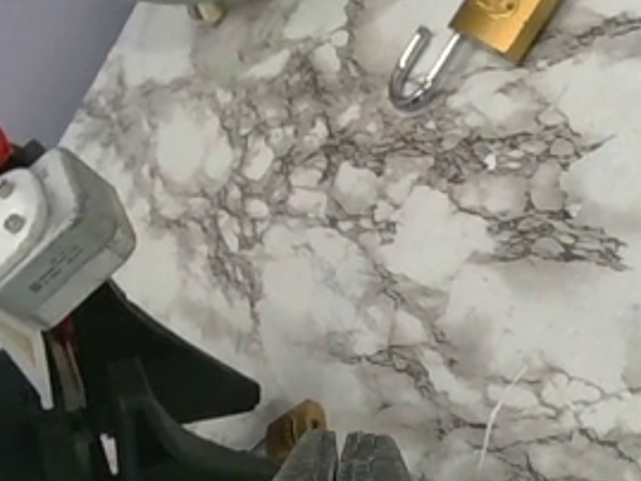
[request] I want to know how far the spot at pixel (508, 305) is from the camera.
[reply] It's 35.6 cm away.
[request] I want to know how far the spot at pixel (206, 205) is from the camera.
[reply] It's 55.7 cm away.
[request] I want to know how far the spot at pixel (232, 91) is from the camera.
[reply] It's 59.6 cm away.
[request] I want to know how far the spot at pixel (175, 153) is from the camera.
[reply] It's 61.4 cm away.
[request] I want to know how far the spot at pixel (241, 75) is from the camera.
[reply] It's 59.5 cm away.
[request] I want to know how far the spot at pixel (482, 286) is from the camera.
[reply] It's 37.1 cm away.
